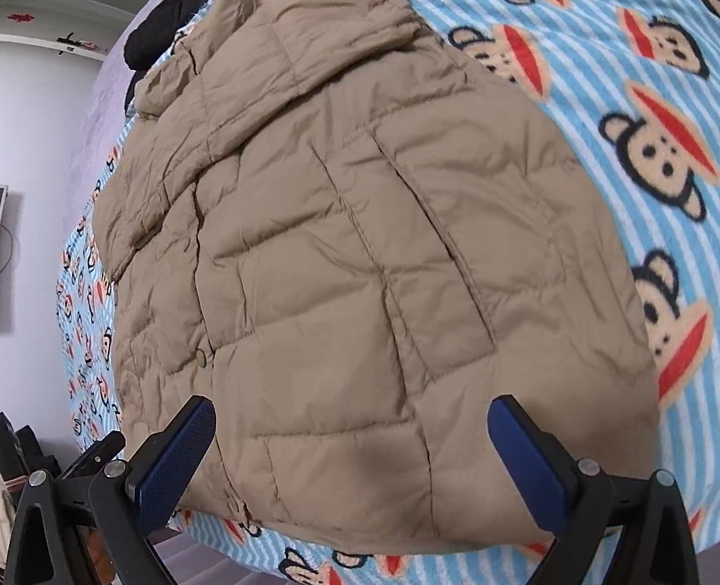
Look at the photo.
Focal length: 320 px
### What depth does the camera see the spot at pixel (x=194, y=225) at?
Its depth is about 23.6 centimeters.

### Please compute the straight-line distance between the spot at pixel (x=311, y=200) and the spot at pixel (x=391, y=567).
27.8 centimeters

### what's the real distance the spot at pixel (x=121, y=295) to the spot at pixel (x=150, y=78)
I get 28.1 centimeters.

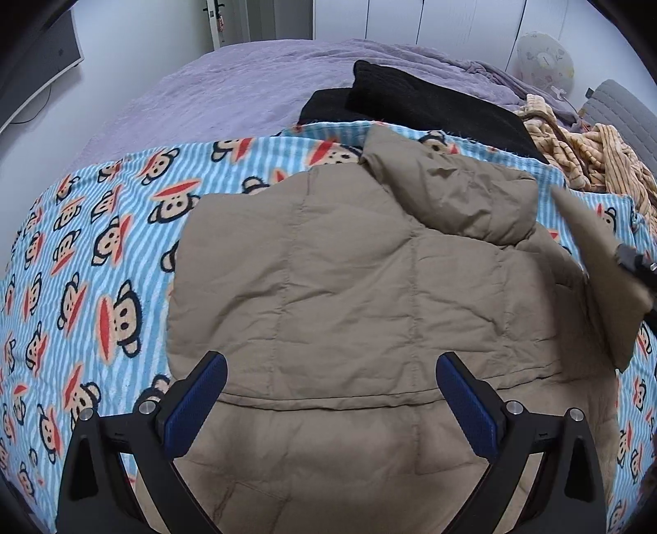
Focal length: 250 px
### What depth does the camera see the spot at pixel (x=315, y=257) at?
Its depth is about 18.8 centimeters.

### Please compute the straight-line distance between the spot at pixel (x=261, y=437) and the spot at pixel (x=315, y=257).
13.4 centimeters

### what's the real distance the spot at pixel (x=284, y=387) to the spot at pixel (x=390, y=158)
I get 22.8 centimeters.

